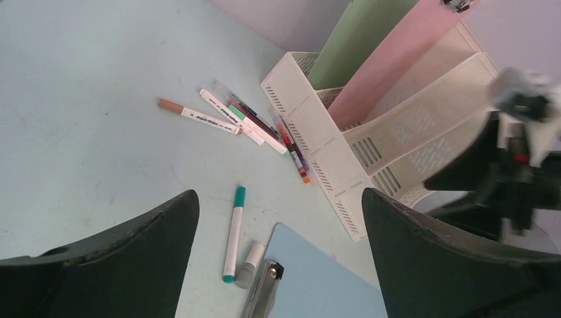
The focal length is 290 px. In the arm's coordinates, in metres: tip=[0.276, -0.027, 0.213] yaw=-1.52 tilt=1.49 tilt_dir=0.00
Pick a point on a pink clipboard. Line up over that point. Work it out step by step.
Pink clipboard: pixel (431, 18)
Spot straight below the gripper: (166, 272)
Gap right in the image ≈ 0.244 m
Gap up in the image ≈ 0.347 m
Image right, in the arm's axes = (cos(yaw), sin(yaw)) = (cos(-1.52), sin(-1.52)) = (0.051, -0.999)
Image up, in the arm's axes = (-sin(yaw), cos(yaw)) = (0.999, 0.051)
Move = gap right × image right + gap up × image up = 0.244 × (0.051, -0.999) + 0.347 × (0.999, 0.051) = (0.359, -0.226) m
Goal = tip + move = (0.276, -0.027) + (0.359, -0.226) = (0.635, -0.253) m
Length of the move = √(0.359² + (-0.226)²) = 0.424 m
Lined up to begin with (within 0.02 m)? 0.424 ≥ 0.02, so no
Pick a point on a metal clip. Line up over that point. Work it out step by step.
Metal clip: pixel (260, 291)
Spot straight below the gripper: (166, 272)
Gap right in the image ≈ 0.111 m
Gap up in the image ≈ -0.009 m
Image right, in the arm's axes = (cos(yaw), sin(yaw)) = (cos(-1.52), sin(-1.52)) = (0.051, -0.999)
Image up, in the arm's axes = (-sin(yaw), cos(yaw)) = (0.999, 0.051)
Move = gap right × image right + gap up × image up = 0.111 × (0.051, -0.999) + (-0.009) × (0.999, 0.051) = (-0.003, -0.111) m
Goal = tip + move = (0.276, -0.027) + (-0.003, -0.111) = (0.273, -0.138) m
Length of the move = √((-0.003)² + (-0.111)²) = 0.111 m
Lined up to begin with (within 0.02 m)? 0.111 ≥ 0.02, so no
